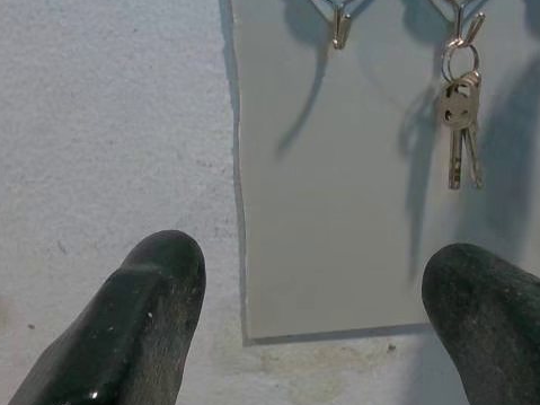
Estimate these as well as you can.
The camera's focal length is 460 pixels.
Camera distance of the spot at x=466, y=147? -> 25.1 centimetres
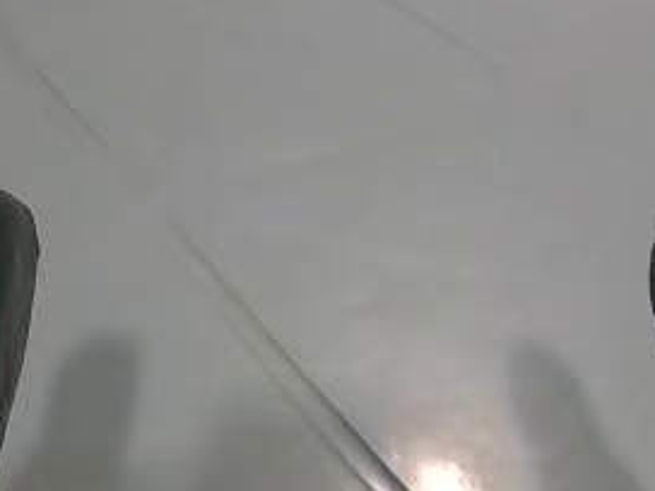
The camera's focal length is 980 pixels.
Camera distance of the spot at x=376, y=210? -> 21.5 centimetres
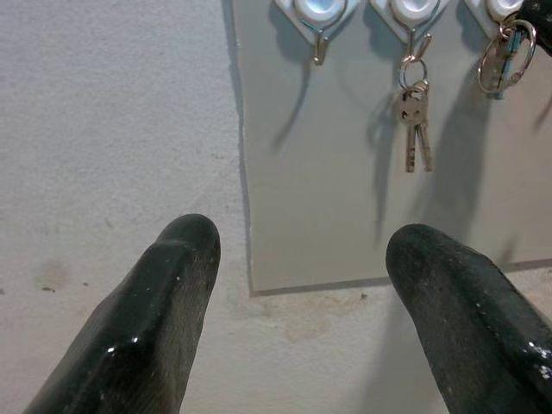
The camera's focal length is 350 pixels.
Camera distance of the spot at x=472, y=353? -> 6.4 centimetres
